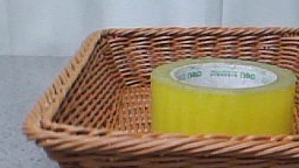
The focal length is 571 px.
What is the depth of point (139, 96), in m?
0.571
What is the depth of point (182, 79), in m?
0.462
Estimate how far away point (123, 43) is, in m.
0.599
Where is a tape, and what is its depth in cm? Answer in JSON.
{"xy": [222, 98], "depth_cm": 38.7}
